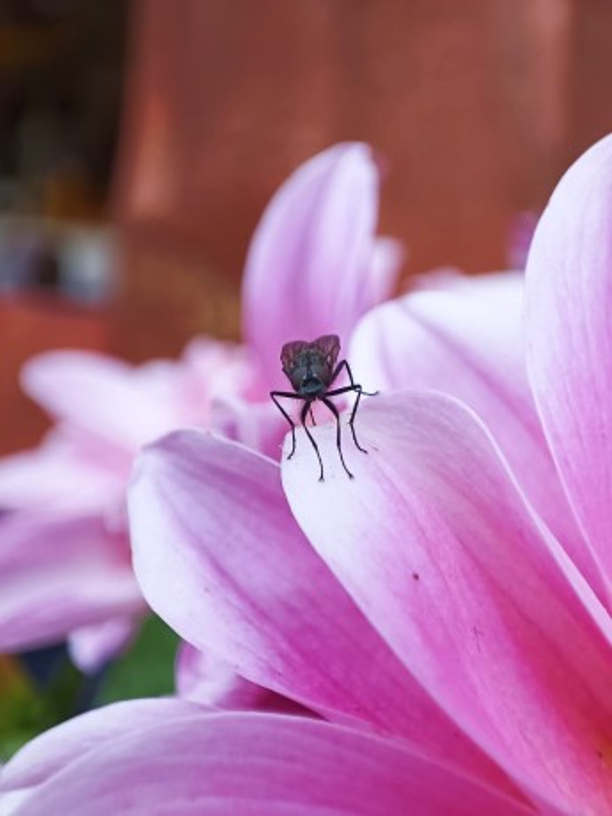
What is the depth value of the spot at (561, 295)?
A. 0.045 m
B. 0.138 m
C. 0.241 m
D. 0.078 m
B.
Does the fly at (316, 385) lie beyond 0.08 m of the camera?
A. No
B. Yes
B.
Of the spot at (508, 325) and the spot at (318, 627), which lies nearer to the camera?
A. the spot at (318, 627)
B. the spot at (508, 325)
A.
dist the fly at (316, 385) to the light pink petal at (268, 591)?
0.016 m
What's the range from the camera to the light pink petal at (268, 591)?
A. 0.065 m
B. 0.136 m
B.
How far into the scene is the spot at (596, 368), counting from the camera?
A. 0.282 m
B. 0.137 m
B.
